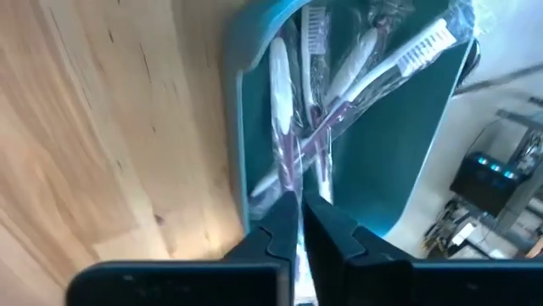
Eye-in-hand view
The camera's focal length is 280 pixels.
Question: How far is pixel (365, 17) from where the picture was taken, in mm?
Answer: Estimated at 162 mm.

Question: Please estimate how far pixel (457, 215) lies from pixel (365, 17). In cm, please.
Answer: About 407.5 cm.

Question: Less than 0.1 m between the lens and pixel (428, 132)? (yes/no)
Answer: No

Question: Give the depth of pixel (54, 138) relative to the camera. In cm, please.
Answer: Roughly 14.8 cm.

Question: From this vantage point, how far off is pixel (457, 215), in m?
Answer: Its depth is about 3.453 m.

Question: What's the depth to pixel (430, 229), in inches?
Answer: Close to 138.2 in.

